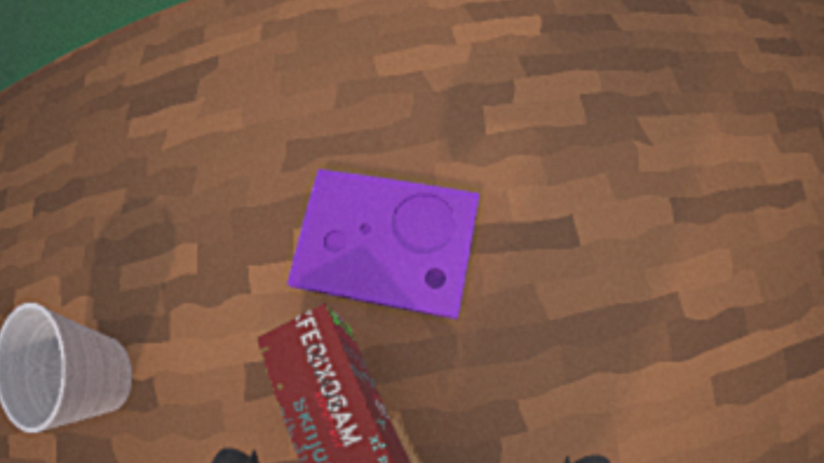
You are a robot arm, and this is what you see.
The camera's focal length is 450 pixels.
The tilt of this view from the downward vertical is 19 deg.
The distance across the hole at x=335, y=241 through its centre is 1.5 centimeters.
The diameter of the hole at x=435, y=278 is 1.3 centimeters.
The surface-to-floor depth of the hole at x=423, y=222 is 0.4 centimeters.
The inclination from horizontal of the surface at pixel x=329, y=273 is 0 deg.
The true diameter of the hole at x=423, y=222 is 4.1 centimeters.
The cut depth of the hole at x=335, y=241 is 0.3 centimeters.
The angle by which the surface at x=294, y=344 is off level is 12 deg.
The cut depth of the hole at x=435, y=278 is 0.9 centimeters.
